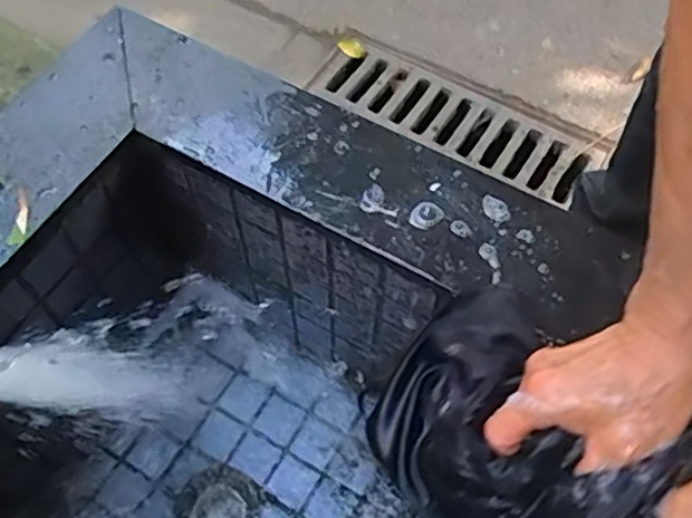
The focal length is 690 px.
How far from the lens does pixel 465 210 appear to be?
1.771 ft

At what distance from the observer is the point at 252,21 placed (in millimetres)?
1294

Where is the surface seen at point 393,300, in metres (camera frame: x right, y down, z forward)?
(0.040, 0.035, 0.578)

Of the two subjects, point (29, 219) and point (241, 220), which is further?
point (241, 220)

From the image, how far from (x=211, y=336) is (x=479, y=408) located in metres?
0.451

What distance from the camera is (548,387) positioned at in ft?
1.250

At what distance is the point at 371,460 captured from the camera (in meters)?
0.757

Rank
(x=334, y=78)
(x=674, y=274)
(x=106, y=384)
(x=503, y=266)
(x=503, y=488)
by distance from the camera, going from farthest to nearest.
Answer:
(x=334, y=78), (x=106, y=384), (x=503, y=266), (x=503, y=488), (x=674, y=274)

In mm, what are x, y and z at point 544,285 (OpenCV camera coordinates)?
(146, 19, 509)

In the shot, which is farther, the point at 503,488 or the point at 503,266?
the point at 503,266

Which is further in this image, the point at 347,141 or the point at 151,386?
the point at 151,386

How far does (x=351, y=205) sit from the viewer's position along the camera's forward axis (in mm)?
542

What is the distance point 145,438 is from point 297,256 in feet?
1.018

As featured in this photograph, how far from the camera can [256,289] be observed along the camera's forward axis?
738 millimetres

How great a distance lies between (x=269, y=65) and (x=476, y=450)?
964 millimetres

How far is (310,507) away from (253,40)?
86.0cm

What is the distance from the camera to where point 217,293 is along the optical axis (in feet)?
2.627

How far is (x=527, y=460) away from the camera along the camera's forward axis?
380 millimetres

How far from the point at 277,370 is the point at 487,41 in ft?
2.590

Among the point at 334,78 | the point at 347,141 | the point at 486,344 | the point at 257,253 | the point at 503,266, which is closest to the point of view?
the point at 486,344

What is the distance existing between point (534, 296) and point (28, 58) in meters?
0.927

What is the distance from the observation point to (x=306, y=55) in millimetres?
1239

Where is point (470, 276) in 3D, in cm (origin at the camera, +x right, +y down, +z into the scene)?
(9.3, 1.3, 51.4)
